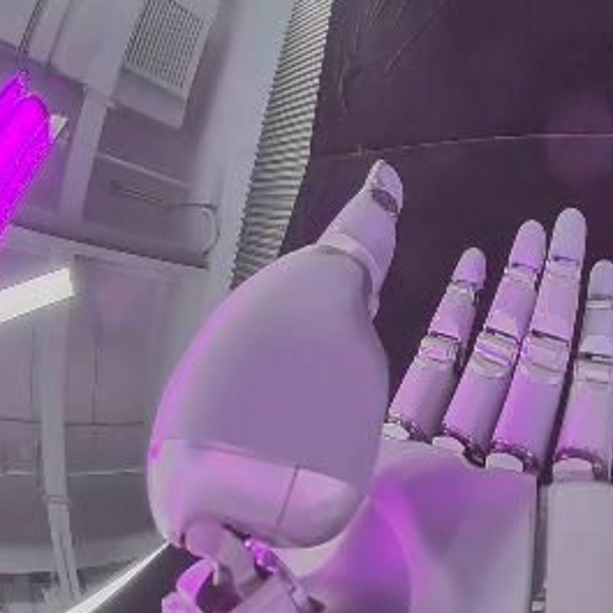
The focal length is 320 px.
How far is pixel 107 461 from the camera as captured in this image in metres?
1.547

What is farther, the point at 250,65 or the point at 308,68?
the point at 250,65

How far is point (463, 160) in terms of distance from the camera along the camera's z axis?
0.657 metres

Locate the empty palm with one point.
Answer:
(479, 558)

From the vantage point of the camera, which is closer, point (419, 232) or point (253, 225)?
point (419, 232)

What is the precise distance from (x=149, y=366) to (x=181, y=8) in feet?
5.824

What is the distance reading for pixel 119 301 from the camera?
1.659 metres

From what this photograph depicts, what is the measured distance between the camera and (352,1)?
1005 millimetres

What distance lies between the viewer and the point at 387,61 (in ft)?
2.795

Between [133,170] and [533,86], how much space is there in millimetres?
2092

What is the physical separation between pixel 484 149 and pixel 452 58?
0.255 meters

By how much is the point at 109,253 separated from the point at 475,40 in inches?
75.10

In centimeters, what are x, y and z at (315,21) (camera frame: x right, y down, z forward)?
(0.0, -102.2, 118.5)

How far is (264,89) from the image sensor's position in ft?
4.687

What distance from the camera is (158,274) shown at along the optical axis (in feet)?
6.131

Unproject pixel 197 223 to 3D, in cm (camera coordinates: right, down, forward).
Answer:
(-67.2, -38.9, 185.4)

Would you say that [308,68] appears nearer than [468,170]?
No

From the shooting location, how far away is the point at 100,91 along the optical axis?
1487 mm
